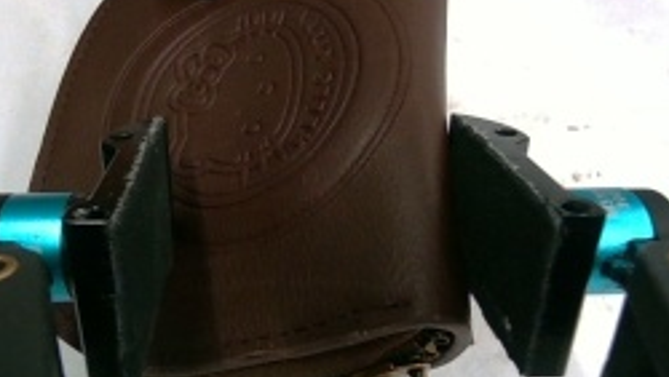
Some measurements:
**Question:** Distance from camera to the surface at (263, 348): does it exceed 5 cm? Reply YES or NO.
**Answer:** YES

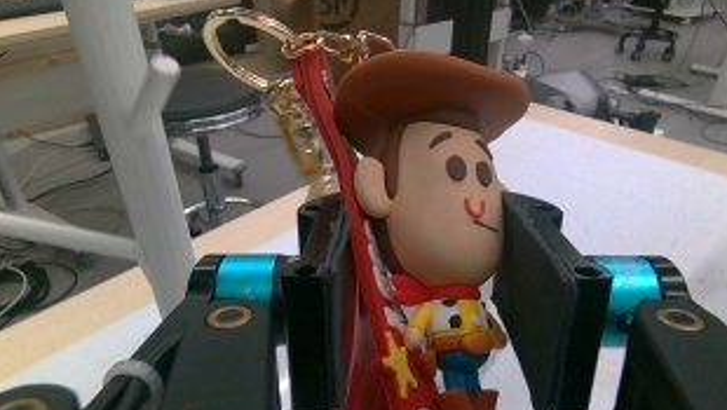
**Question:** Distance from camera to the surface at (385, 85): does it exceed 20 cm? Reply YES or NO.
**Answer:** NO

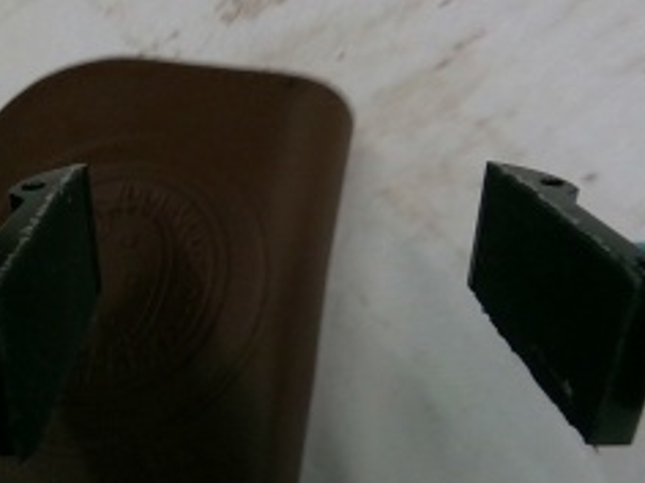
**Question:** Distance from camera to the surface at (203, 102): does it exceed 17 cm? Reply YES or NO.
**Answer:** NO

